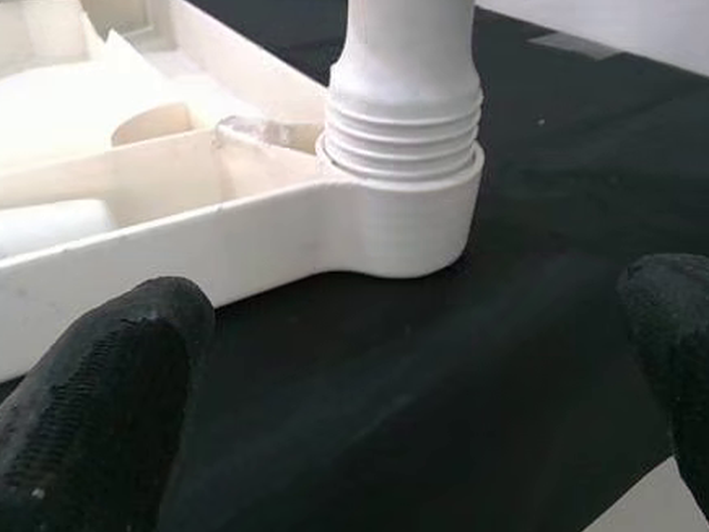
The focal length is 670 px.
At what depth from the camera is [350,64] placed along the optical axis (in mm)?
196

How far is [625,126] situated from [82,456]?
33.5 cm

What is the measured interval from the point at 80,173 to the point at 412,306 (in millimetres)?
111

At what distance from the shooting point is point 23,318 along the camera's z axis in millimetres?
166

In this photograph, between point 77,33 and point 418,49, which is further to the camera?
point 77,33

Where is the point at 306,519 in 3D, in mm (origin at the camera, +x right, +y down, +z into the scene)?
(-11, 60, 162)

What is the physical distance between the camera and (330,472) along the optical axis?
17.0cm

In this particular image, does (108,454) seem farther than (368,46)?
No

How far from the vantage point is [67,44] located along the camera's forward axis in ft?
1.246

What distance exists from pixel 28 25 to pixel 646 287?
38.5 cm

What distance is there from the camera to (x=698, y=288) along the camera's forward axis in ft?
0.266

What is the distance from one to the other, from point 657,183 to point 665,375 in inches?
9.12

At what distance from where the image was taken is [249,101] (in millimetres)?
330

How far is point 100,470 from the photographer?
6.7 cm

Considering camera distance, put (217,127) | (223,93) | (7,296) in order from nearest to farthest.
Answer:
(7,296), (217,127), (223,93)

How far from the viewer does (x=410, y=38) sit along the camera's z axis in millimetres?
184

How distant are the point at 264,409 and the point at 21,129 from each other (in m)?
0.128

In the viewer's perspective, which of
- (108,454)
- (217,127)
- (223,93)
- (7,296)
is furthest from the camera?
(223,93)

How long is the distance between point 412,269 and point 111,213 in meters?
0.099

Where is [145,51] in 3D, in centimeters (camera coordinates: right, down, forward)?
(-12.9, -13.3, 40.7)

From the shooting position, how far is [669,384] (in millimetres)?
85

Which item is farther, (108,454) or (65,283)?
(65,283)

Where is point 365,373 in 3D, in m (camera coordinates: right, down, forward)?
(0.003, 0.030, 0.193)
